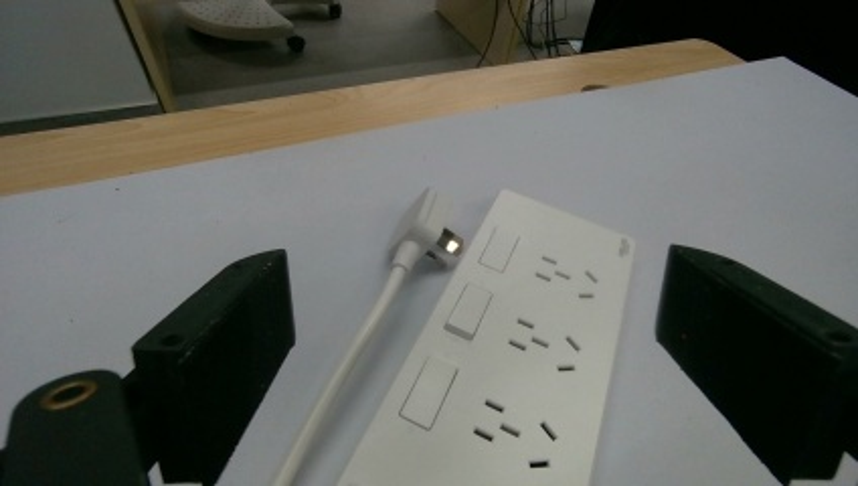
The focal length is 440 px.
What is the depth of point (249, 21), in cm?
148.2
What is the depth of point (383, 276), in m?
0.247
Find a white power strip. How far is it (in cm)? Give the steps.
Pixel: (486, 420)
Edges: (425, 328), (600, 425)
Size in the image = √((600 − 425)² + (425 − 328)²) = 200 px
Real size ≈ 8.3 cm
Distance from the camera = focal length × real size / size in the image = 440 × 8.3 / 200 = 18.3 cm
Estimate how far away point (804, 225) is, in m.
0.315
